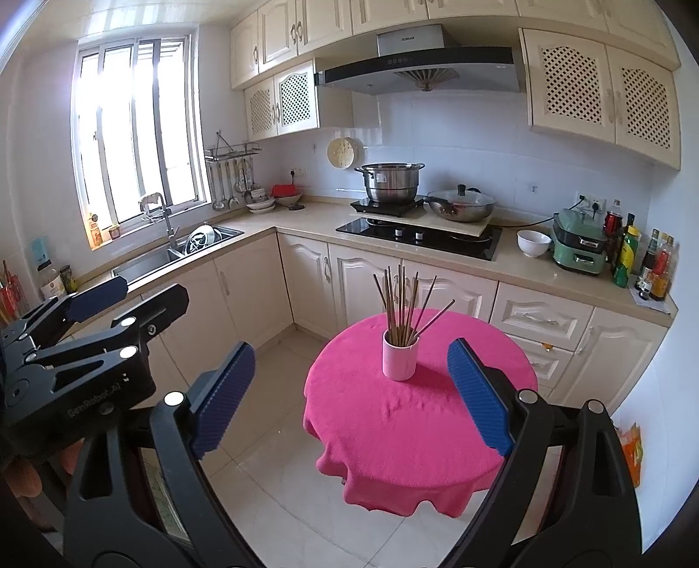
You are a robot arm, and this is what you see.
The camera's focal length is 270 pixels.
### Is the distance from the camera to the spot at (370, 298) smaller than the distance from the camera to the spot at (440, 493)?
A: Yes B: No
B: No

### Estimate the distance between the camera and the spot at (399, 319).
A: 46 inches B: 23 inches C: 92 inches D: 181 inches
B: 23 inches

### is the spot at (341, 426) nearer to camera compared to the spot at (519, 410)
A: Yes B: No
B: No

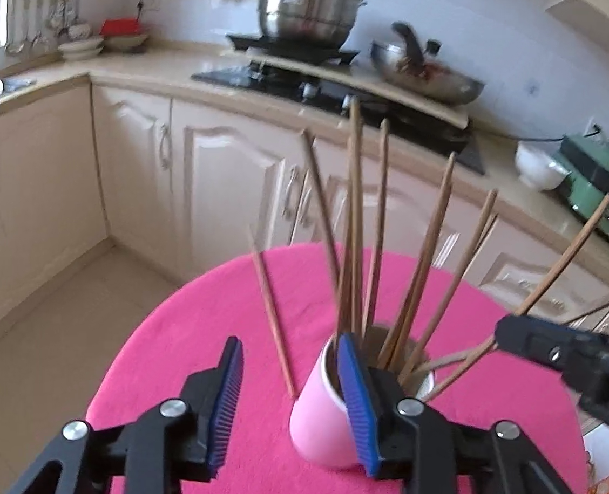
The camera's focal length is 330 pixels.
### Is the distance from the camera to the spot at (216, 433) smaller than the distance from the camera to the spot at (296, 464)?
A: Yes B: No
A: Yes

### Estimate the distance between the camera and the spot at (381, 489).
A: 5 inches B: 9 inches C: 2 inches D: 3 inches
B: 9 inches

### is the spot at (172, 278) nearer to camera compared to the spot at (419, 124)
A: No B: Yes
A: No

